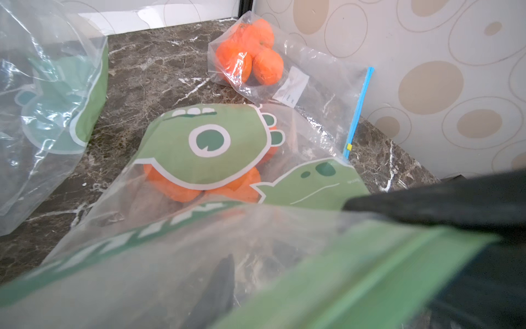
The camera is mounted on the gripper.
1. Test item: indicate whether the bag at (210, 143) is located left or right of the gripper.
The answer is left.
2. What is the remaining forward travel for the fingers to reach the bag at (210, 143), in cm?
Close to 13.6 cm.
